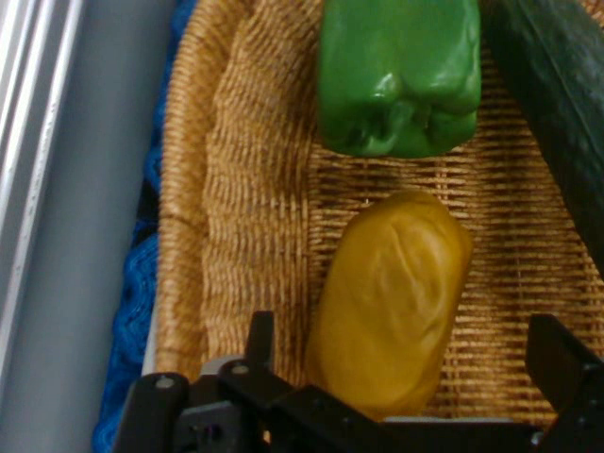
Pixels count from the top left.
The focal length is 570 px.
How much distance separates the camera from the spot at pixel [444, 102]? Round it.
21 cm
Where in the image can you see the yellow oblong pepper? Write "not visible" for anything that's not in the picture.
[393, 302]
